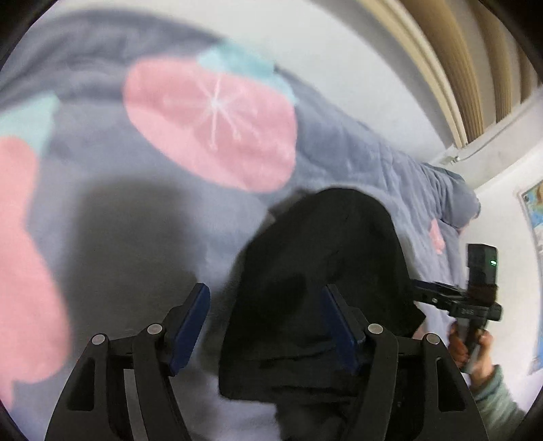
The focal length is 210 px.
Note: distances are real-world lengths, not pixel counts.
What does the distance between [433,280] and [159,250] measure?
0.562 m

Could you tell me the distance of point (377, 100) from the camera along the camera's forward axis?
33.8 centimetres

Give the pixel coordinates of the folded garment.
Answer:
[322,288]

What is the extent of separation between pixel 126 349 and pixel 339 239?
175 millimetres

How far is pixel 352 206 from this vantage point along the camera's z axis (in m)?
0.195

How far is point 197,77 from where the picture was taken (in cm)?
18.4

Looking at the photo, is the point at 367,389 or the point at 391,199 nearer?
the point at 367,389

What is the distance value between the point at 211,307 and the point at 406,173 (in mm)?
512

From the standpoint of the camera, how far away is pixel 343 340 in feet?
0.252

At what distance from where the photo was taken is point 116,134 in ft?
0.438

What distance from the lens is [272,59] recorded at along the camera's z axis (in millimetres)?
248

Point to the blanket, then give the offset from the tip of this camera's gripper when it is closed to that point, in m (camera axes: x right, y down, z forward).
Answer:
[112, 203], offset (-0.113, -0.055, -0.009)

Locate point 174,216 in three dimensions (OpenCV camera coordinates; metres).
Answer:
(-0.071, -0.011, 0.149)

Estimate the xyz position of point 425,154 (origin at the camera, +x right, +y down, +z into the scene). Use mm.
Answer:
(530, -259, 530)

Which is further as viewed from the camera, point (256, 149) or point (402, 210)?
point (402, 210)

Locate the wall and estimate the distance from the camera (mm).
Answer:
(332,64), 261 mm

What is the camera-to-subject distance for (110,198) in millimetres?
121

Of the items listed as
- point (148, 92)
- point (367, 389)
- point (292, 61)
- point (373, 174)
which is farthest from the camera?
point (373, 174)

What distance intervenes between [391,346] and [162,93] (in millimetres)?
257

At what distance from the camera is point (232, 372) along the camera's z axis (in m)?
0.113
